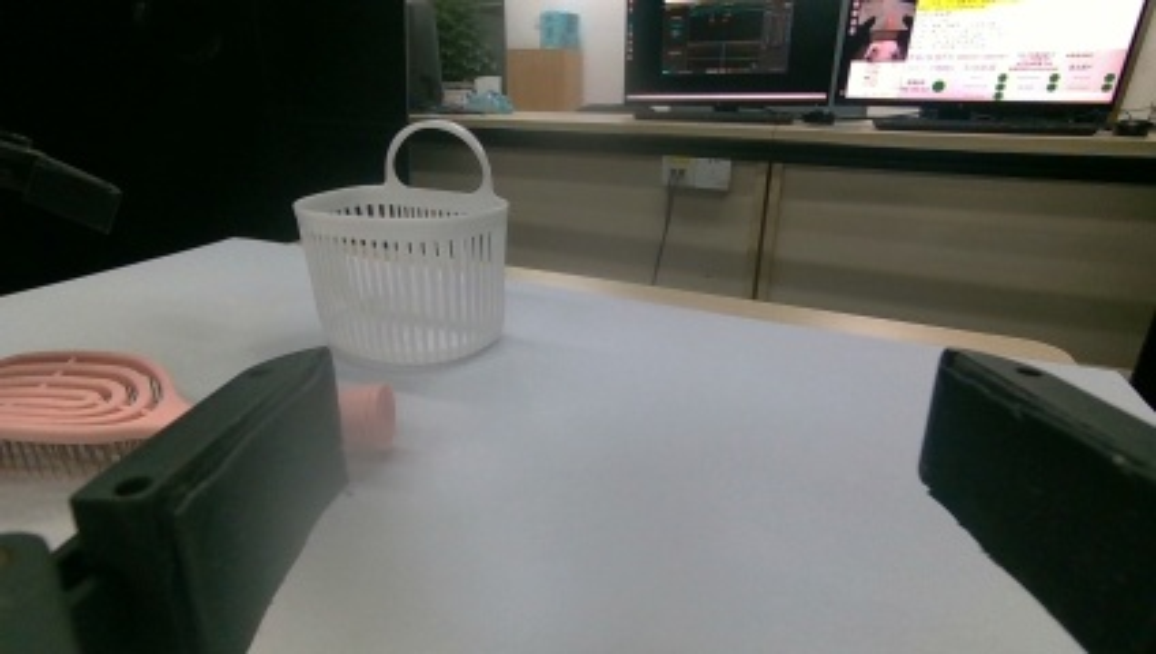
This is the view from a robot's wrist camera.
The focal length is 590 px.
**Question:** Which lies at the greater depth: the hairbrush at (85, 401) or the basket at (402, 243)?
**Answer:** The basket

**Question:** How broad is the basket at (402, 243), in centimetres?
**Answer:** Roughly 12.6cm

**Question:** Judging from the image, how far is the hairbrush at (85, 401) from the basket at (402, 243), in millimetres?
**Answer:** Roughly 162mm

